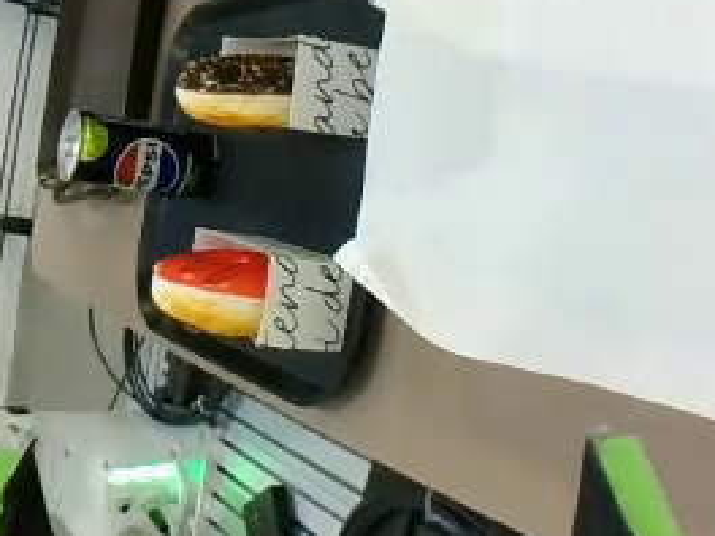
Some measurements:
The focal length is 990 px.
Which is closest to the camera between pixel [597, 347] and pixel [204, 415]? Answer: pixel [597, 347]
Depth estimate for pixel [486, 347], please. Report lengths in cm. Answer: about 42 cm
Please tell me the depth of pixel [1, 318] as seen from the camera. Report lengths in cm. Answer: about 373 cm
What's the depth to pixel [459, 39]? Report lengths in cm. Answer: about 44 cm
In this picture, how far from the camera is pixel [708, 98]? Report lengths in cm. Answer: about 34 cm
